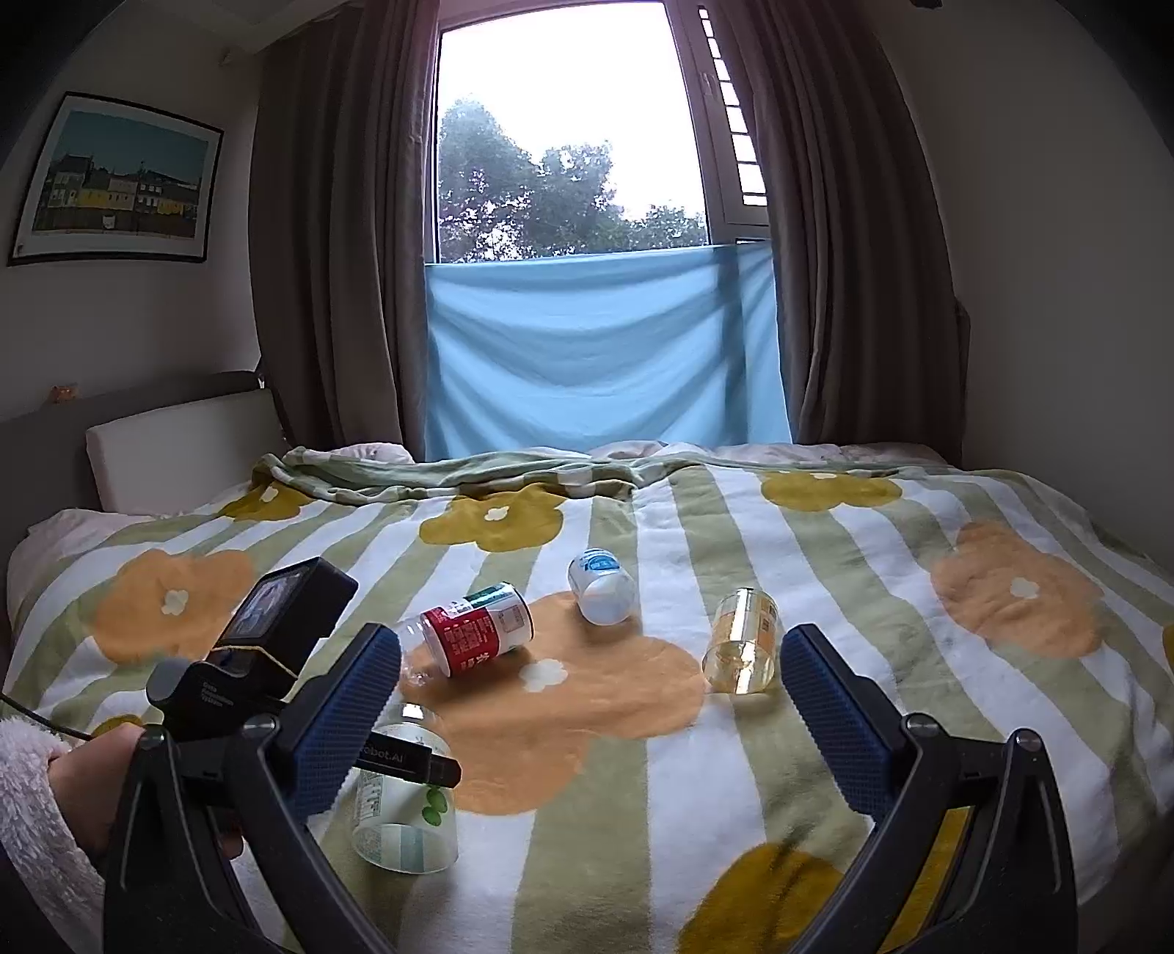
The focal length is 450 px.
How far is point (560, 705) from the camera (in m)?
0.339
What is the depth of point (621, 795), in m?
0.246
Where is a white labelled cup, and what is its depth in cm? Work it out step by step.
Pixel: (602, 588)
Endpoints: (588, 550), (618, 625)
Apparent size = √((618 - 588)² + (625 - 550)²) = 81 px
Actual size ≈ 8.6 cm
Depth = focal length · actual size / apparent size = 450 · 8.6 / 81 = 47.8 cm
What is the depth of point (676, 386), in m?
1.254
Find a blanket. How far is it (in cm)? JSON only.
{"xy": [734, 771], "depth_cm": 24.6}
